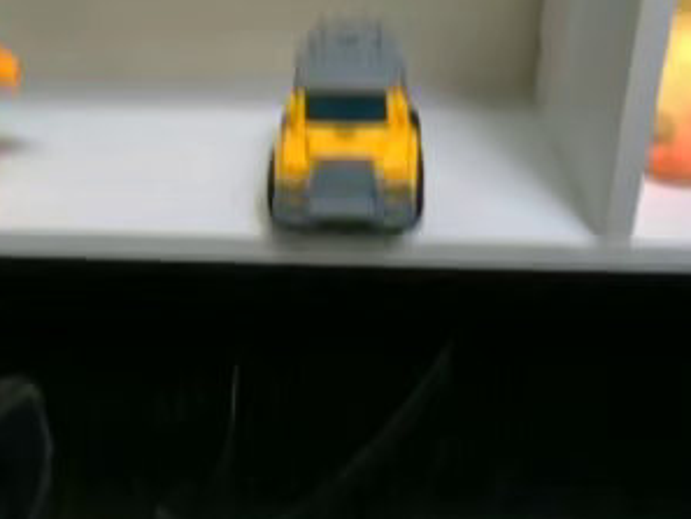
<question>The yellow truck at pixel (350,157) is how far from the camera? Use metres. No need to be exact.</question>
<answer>The camera is 0.29m from the yellow truck at pixel (350,157).</answer>
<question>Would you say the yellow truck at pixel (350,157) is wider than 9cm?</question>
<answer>Nope.</answer>
